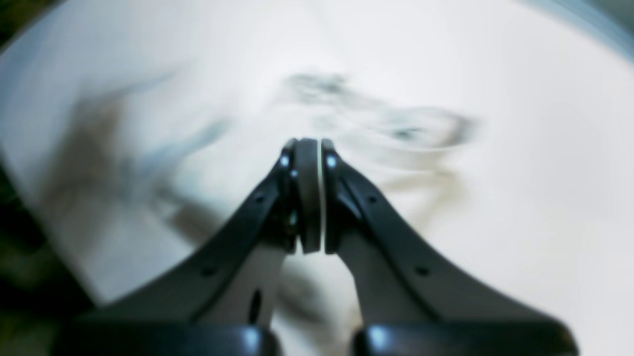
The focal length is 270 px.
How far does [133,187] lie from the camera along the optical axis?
0.27 metres

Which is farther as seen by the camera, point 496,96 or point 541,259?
point 496,96

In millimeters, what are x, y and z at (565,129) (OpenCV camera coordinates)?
(284, -56, 308)

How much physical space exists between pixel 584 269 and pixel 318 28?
0.40 meters

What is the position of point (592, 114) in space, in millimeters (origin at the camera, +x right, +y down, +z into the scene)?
(328, -76, 319)

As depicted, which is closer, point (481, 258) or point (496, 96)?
point (481, 258)

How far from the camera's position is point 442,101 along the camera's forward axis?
1.064 feet

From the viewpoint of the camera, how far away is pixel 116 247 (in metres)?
0.25

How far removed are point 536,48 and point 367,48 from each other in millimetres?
238

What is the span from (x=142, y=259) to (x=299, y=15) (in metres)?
0.37

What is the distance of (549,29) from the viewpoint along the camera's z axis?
1.295ft

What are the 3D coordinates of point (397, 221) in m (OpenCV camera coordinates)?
(0.022, 0.012, 0.075)

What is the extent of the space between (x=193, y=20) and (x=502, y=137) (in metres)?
0.43

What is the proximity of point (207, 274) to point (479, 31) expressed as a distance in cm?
48.0

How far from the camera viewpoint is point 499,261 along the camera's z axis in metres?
0.24

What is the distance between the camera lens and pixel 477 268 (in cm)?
23.5

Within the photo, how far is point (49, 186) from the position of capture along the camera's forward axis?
0.901 ft

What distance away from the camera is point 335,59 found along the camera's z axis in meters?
0.36

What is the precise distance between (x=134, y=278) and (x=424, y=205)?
0.27m

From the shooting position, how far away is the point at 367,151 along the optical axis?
290 millimetres

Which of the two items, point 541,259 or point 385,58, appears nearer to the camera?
point 541,259
